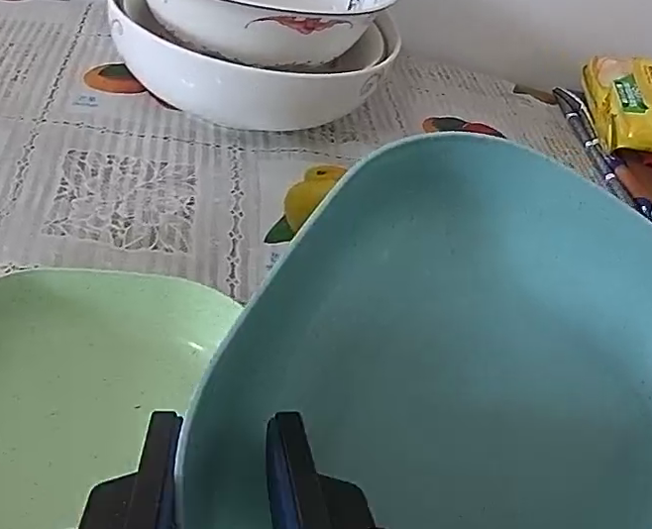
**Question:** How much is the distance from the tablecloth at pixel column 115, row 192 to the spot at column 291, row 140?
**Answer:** 12.7 centimetres

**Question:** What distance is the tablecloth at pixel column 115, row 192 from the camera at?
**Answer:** 31.9 centimetres

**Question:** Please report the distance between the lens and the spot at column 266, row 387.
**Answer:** 12.4 centimetres

